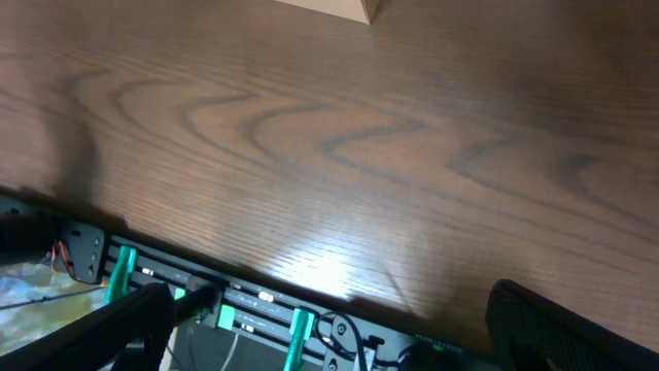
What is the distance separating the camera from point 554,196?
31.0cm

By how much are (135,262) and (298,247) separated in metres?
0.205

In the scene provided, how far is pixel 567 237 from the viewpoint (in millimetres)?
306

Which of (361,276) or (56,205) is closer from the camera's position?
(361,276)

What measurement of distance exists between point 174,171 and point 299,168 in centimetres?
16.6

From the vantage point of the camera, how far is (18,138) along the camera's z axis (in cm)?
49.0

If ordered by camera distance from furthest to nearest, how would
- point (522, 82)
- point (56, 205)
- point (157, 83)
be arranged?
point (56, 205) → point (157, 83) → point (522, 82)

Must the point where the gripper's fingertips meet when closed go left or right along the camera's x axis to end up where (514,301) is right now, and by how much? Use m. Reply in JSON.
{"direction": "right", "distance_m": 0.046}

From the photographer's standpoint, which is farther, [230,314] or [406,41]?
[230,314]

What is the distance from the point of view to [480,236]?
0.325 m

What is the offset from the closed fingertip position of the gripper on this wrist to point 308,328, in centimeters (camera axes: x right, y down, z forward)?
(-1.8, 11.3, 24.6)

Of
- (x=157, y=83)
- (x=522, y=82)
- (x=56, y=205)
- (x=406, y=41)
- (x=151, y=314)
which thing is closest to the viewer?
(x=151, y=314)

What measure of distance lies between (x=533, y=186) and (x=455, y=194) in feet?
0.232

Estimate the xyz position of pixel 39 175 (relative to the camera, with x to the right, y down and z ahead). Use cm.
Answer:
(-41.4, -1.2, 47.7)

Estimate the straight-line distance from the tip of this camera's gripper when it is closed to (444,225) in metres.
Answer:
0.267

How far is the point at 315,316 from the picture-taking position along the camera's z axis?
345 millimetres

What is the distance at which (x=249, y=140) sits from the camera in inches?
15.46

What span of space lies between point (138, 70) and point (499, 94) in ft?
1.434

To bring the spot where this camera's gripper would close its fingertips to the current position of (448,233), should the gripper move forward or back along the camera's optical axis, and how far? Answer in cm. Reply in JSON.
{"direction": "forward", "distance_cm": 23.8}

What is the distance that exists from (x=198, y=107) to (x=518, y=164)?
36.3cm

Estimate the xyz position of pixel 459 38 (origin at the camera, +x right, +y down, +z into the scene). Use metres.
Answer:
(0.135, -0.147, 0.336)

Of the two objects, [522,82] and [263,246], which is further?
[263,246]

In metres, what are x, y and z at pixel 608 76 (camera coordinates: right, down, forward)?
(0.257, -0.098, 0.302)

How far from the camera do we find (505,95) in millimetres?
323

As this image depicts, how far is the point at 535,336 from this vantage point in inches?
2.81

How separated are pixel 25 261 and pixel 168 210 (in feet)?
0.594

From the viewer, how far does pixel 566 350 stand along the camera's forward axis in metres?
0.063
